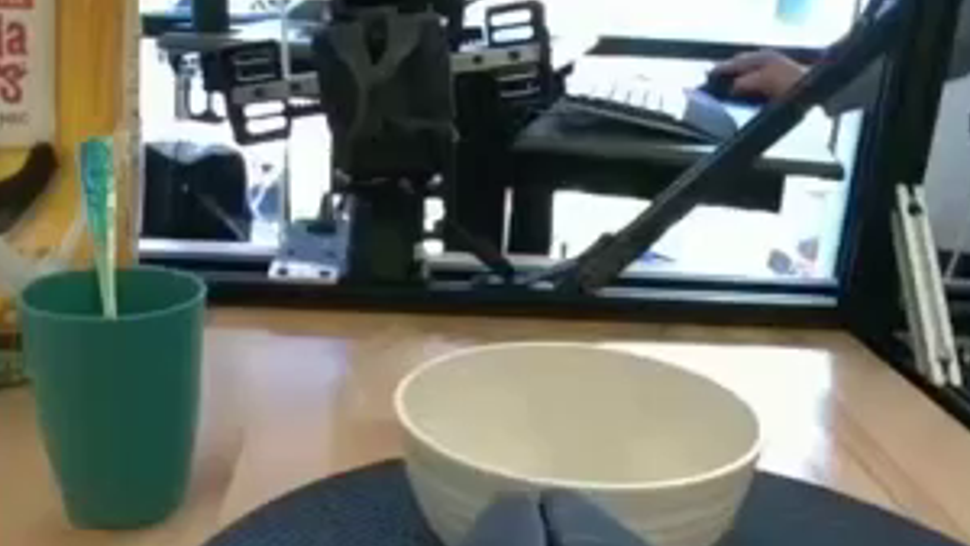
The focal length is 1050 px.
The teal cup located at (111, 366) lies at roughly 42.2 centimetres from the camera.
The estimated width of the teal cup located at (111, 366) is 6.6 centimetres.
